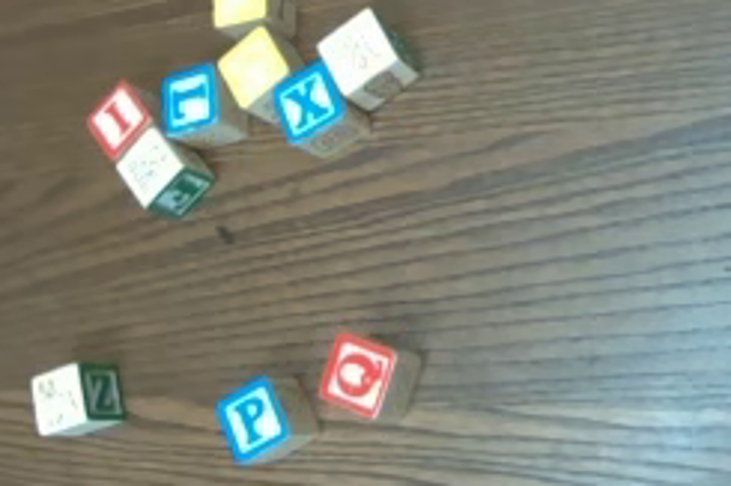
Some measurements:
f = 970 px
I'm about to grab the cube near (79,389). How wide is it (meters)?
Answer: 0.043 m
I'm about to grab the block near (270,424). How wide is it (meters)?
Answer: 0.038 m
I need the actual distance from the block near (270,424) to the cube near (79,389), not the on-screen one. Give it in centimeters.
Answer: 11.1 cm
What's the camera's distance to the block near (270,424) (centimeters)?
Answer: 42.4 cm
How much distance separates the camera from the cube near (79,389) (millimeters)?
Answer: 472 mm
